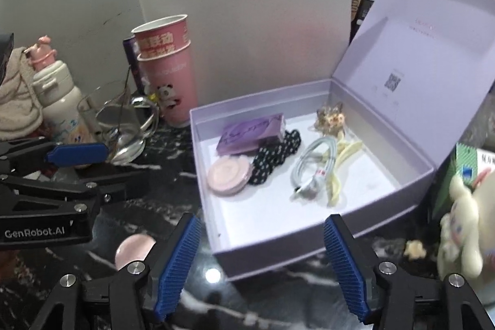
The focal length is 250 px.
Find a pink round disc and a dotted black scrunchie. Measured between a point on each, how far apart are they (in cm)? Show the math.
Pink round disc: at (133, 248), depth: about 21.4 cm
Dotted black scrunchie: at (274, 155), depth: about 29.6 cm
Gap in the image plane: about 17.1 cm
Depth gap = 29.6 - 21.4 = 8.2 cm
Distance = sqrt(gap in the image plane^2 + depth gap^2) = sqrt(17.1^2 + 8.2^2) = 19.0 cm
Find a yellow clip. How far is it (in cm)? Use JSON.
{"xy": [335, 189], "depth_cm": 26.1}
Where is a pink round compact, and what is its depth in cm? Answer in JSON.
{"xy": [228, 177], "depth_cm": 28.3}
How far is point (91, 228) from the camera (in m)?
0.103
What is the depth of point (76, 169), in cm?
35.2
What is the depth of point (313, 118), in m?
0.384
